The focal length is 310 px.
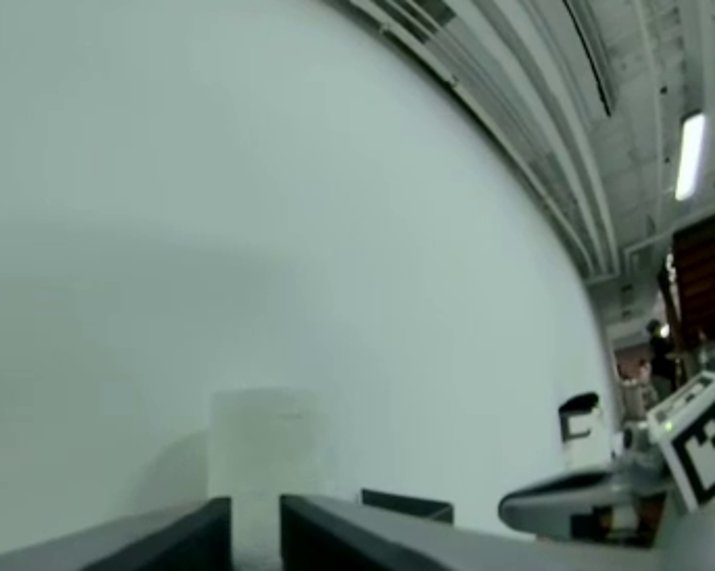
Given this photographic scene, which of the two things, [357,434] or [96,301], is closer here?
[96,301]

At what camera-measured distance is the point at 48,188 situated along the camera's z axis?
0.550 ft

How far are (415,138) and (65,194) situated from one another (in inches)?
31.09

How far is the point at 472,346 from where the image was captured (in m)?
0.610

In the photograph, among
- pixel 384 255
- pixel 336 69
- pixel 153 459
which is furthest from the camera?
pixel 336 69

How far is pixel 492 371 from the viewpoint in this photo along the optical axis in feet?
2.137

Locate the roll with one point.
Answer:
(261, 465)

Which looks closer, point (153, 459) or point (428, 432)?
point (153, 459)

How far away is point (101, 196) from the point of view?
0.659ft

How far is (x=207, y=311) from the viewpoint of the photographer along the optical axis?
24.3 centimetres

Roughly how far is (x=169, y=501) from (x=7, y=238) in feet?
0.756

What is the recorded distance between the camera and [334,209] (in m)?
0.444

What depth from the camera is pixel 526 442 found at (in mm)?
711

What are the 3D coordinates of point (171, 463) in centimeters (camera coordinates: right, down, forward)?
(-12.5, 12.7, 17.2)

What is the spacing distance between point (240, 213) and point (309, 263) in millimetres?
97

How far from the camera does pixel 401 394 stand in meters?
0.408

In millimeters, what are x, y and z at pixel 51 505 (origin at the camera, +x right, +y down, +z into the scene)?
(-177, 133, 98)

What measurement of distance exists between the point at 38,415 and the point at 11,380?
3.0cm
